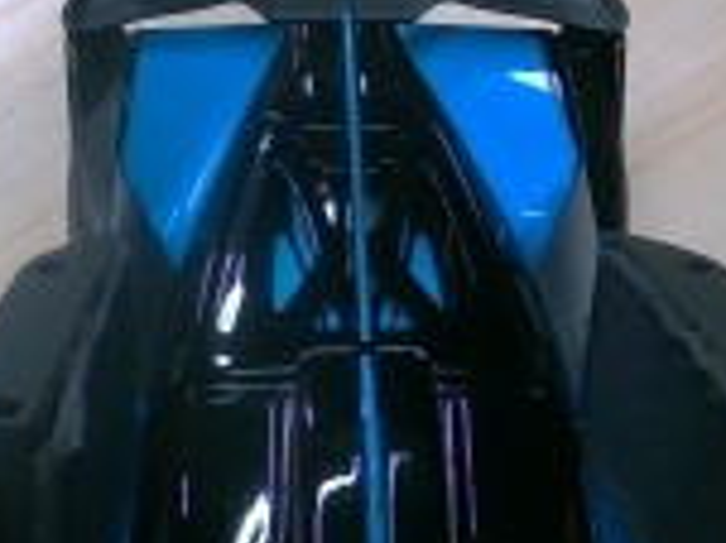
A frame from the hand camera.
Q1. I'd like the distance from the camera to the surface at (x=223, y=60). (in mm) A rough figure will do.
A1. 115 mm

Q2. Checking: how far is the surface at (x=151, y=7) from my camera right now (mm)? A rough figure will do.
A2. 118 mm

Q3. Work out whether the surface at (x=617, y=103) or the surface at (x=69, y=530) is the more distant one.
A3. the surface at (x=617, y=103)

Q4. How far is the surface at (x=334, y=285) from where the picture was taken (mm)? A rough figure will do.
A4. 99 mm

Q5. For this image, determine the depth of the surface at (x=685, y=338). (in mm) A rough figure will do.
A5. 80 mm

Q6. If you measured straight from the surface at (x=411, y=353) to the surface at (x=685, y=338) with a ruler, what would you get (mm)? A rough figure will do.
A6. 25 mm

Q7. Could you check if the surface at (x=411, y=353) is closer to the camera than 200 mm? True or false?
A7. true

